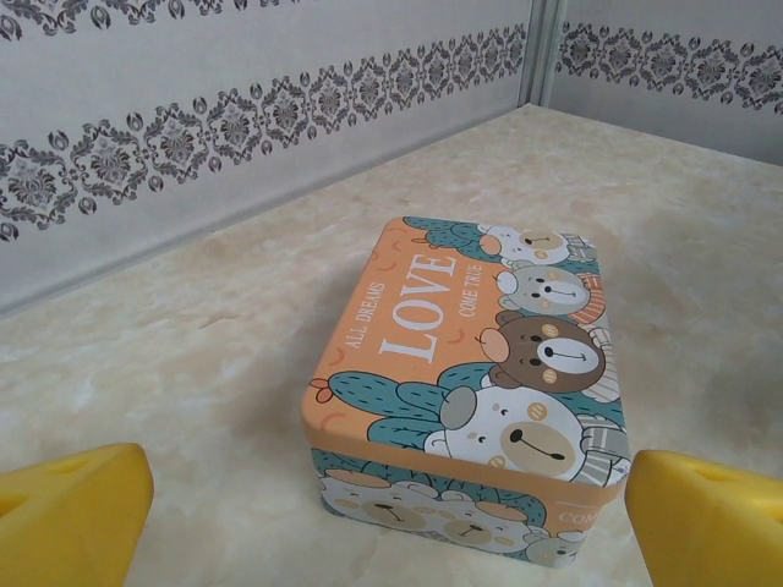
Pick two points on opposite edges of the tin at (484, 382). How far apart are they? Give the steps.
Real span ≈ 12.7 cm
Edges: (328, 345), (623, 416)
Span in the image = √((623 - 328)² + (416 - 345)²) = 303 px
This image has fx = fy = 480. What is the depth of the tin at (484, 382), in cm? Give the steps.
Depth = focal length × real span / span in the image = 480 × 12.7 / 303 = 20.1 cm
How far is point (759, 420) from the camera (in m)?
0.274
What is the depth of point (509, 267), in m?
0.272
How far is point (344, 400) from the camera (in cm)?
19.8
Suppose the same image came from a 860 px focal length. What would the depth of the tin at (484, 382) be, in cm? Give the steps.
Depth = focal length × real span / span in the image = 860 × 12.7 / 303 = 36.0 cm
